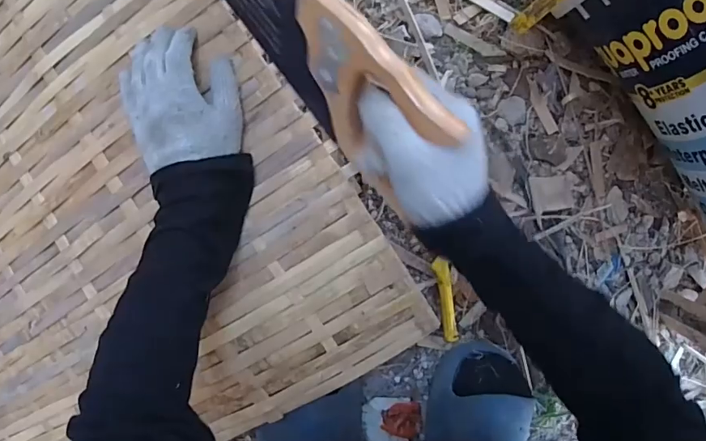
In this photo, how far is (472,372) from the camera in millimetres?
555

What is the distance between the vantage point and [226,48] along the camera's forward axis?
1.535 ft

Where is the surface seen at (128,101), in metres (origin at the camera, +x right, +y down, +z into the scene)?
(-0.224, -0.121, 0.454)

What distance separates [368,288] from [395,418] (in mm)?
192

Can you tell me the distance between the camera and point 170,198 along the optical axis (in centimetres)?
44.3

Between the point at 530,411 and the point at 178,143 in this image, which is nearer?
the point at 178,143

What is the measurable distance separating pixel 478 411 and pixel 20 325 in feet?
1.90

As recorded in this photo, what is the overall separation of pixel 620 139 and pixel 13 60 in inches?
29.79

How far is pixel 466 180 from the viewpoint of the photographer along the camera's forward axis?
0.34m

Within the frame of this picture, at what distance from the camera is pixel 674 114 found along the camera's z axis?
397 millimetres

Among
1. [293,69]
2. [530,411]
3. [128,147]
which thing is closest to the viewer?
[293,69]

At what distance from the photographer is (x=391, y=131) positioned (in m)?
0.34

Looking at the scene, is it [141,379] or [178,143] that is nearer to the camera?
[141,379]

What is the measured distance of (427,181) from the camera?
343 mm

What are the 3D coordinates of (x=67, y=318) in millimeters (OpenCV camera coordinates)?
(-338, 122, 518)

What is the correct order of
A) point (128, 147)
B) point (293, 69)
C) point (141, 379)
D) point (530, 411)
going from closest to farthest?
point (141, 379) → point (293, 69) → point (128, 147) → point (530, 411)

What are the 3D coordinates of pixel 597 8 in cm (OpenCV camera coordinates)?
(22.8, -18.3, 38.1)

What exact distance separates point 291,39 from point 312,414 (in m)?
0.40

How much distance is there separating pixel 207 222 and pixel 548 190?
374mm

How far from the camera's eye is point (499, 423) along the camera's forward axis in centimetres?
53.4

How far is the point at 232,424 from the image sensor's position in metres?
0.53

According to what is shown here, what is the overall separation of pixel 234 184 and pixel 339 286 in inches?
5.86
